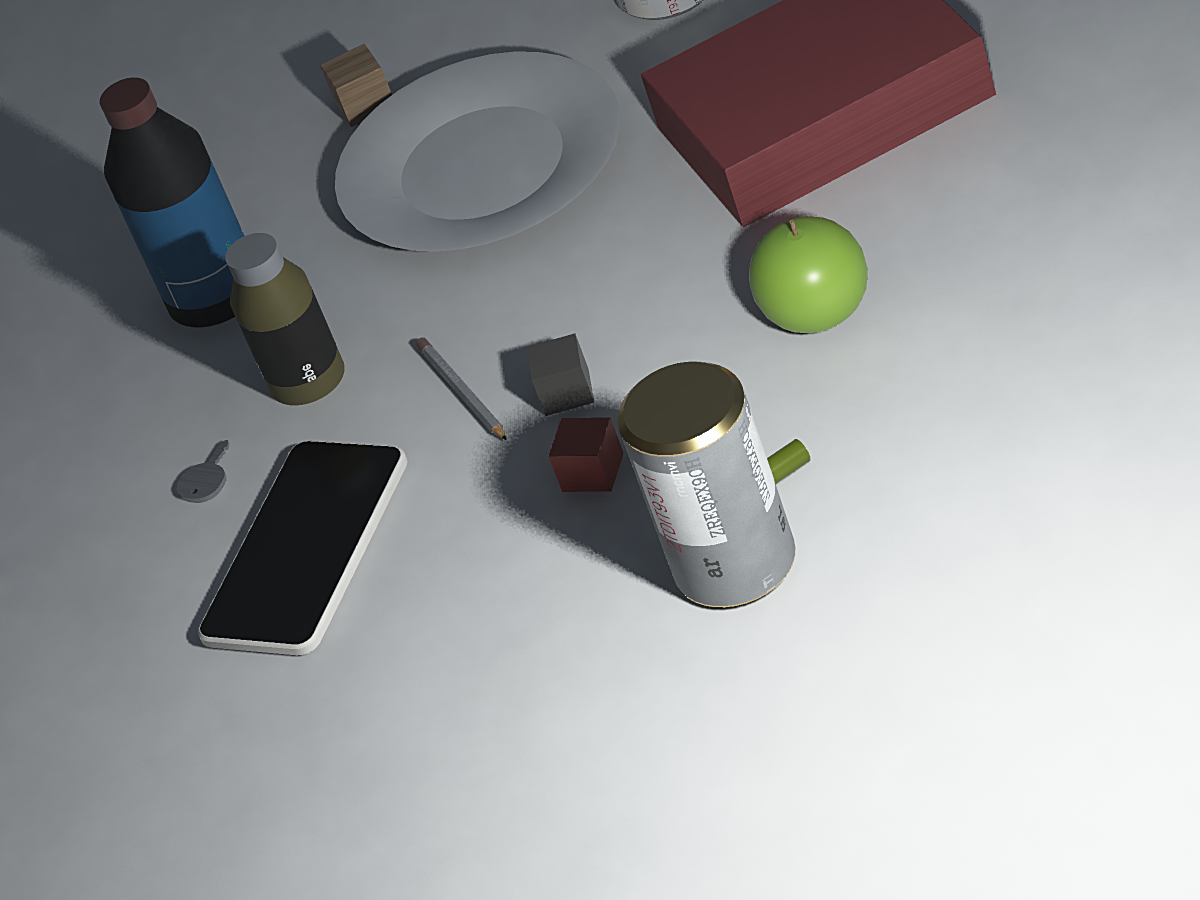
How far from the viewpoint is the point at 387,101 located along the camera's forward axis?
233.6 cm

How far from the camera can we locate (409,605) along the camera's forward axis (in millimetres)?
2042

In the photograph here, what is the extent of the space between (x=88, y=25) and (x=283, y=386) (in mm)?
440

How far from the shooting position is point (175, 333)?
7.402ft

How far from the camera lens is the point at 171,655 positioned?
2064 mm

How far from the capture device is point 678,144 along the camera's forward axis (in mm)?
2238

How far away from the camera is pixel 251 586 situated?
2073 millimetres

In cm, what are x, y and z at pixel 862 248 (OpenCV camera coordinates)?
(14.8, -11.3, 214.8)

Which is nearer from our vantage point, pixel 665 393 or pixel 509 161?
pixel 665 393

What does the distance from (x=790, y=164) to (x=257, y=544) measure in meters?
0.375

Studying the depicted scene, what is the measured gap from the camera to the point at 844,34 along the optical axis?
2215 mm

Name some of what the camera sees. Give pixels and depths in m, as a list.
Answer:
- pencil (460,387): 2.145 m
- box (813,94): 2.184 m

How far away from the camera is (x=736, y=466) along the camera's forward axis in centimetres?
191.4

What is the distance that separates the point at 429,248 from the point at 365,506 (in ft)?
0.659

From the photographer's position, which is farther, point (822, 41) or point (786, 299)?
point (822, 41)

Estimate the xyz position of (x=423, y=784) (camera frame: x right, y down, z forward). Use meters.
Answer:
(-0.090, 0.171, 1.948)

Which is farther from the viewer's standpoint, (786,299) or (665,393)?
(786,299)

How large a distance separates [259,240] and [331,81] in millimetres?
232
